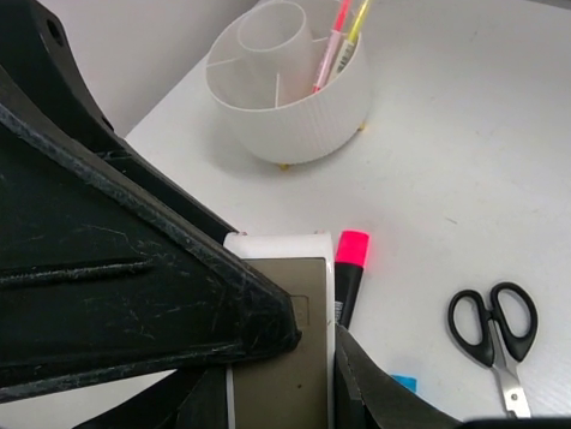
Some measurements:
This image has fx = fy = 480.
**Question:** gripper pushed 25 inches where it points... still short of the pink highlighter located at (336, 37)? Yes or no?
**Answer:** No.

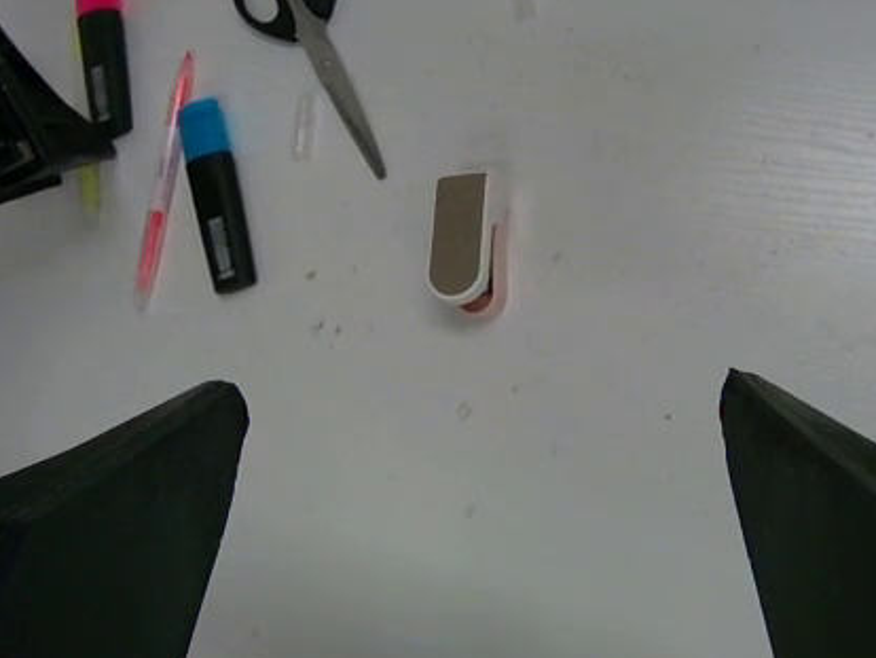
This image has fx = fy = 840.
**Question:** gripper pushed 16 inches where it points... still short of the scissors located at (305, 5)? Yes or no?
**Answer:** No.

